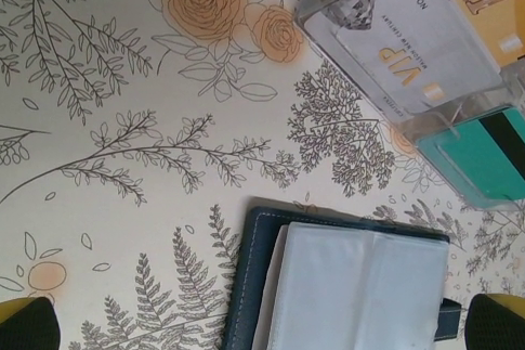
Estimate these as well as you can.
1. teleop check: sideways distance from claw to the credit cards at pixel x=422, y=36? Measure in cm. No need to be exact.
Right: 8 cm
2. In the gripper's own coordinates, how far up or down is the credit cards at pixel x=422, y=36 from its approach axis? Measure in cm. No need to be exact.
Up: 4 cm
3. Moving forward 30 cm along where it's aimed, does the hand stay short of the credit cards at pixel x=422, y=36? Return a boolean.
False
